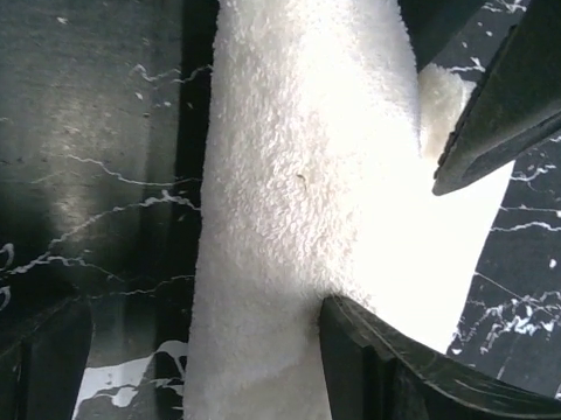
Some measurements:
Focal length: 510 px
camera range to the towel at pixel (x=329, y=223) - 0.143 metres
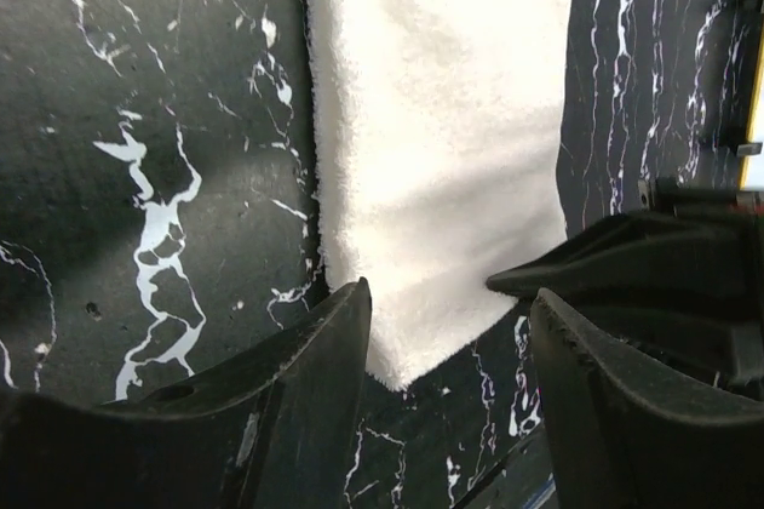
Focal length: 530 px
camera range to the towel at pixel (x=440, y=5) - 0.218 metres
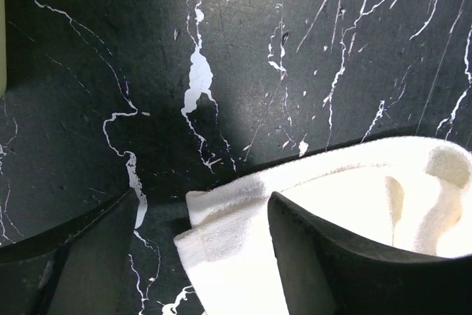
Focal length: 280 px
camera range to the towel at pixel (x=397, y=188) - 0.166 metres
